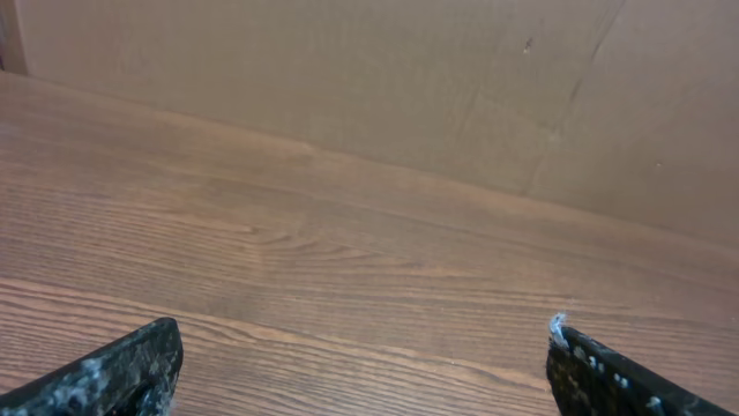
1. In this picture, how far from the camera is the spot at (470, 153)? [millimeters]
621 mm or so.
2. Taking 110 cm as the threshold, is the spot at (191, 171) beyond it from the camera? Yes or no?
No
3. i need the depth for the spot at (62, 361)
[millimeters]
It's 233 mm away.
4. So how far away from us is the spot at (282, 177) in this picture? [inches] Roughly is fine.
Its depth is about 20 in.
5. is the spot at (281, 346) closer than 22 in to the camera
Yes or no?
Yes
